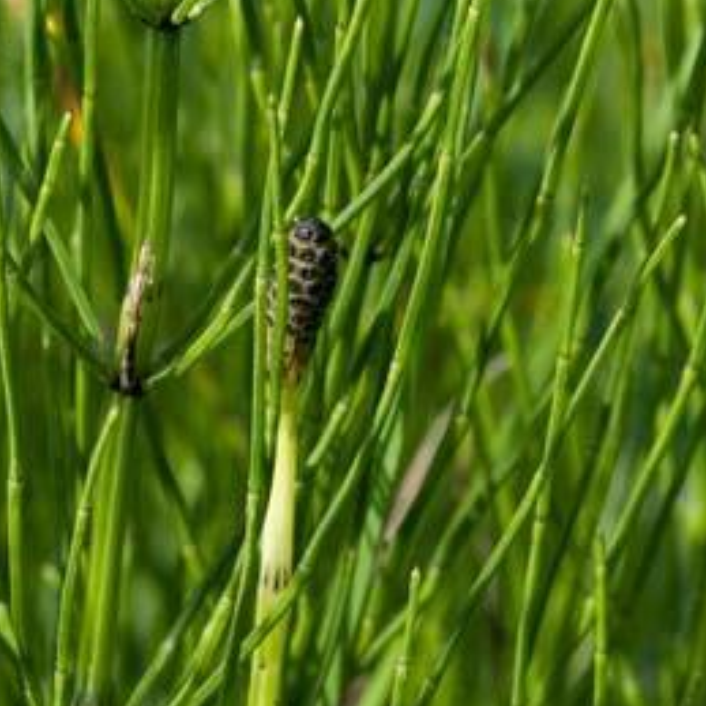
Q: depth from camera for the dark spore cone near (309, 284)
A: approx. 458 mm
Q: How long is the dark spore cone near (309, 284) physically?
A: approx. 18 mm
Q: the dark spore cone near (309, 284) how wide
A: approx. 5 mm
